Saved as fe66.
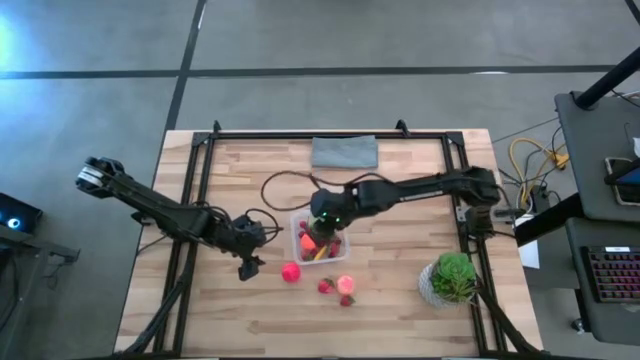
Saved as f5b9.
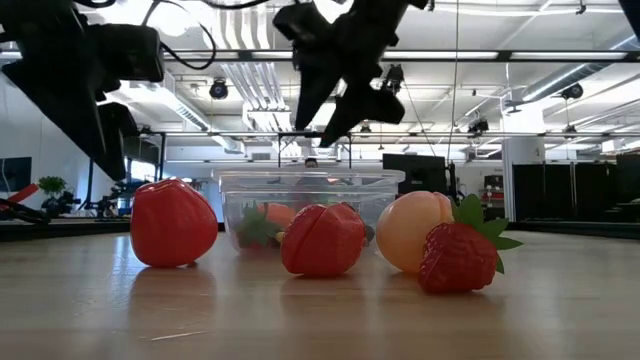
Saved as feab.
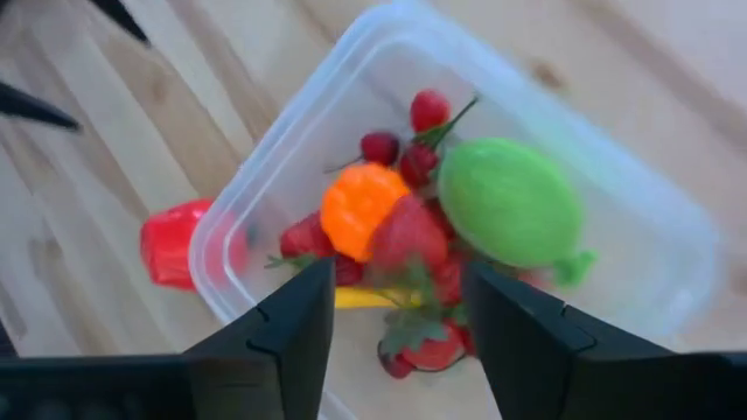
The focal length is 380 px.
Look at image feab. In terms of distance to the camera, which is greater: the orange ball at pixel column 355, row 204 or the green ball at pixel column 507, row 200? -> orange ball
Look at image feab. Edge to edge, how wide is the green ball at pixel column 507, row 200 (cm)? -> 6.9
